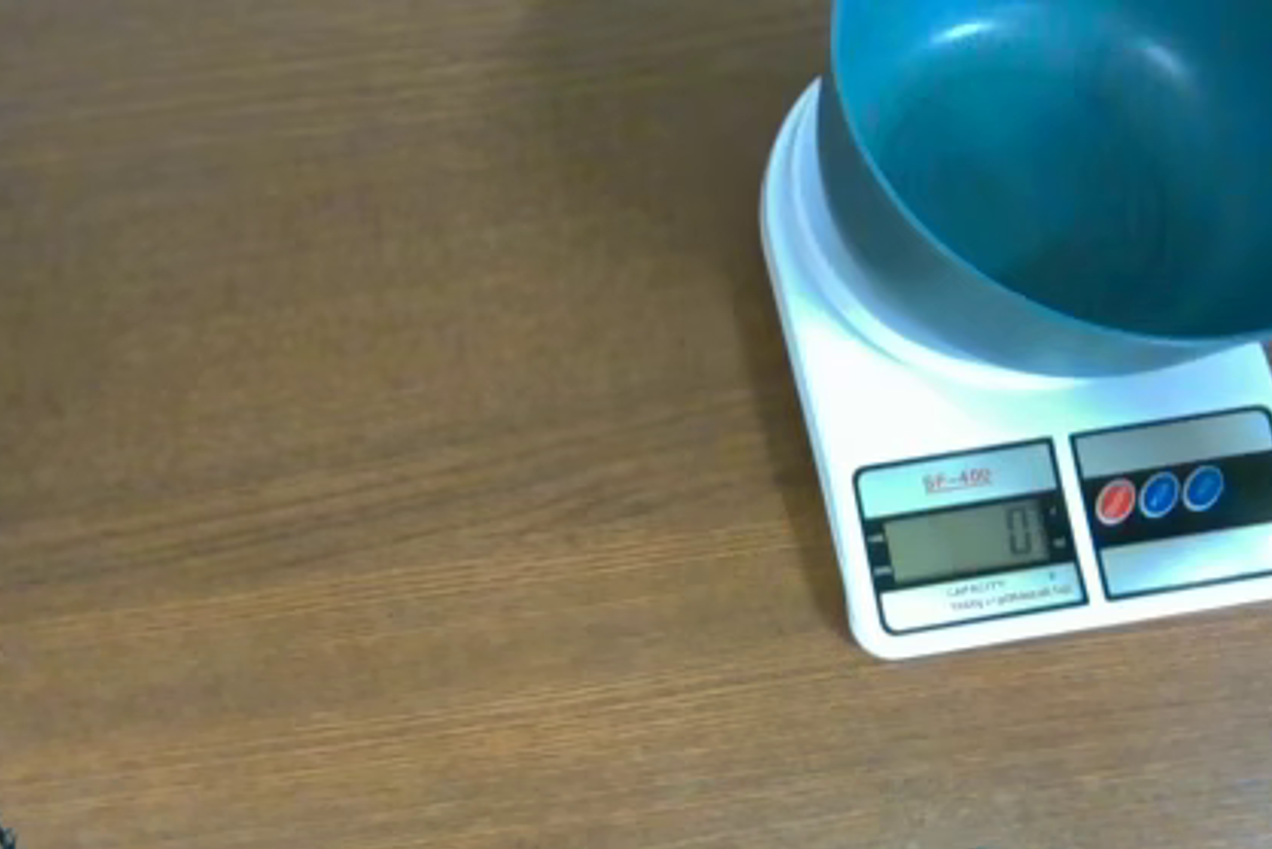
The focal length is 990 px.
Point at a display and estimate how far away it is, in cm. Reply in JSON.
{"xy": [987, 537], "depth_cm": 31.8}
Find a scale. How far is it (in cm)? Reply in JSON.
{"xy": [1054, 503], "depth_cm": 31.9}
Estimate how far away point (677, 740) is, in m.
0.322
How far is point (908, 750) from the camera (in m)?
0.320
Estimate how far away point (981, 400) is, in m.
0.324
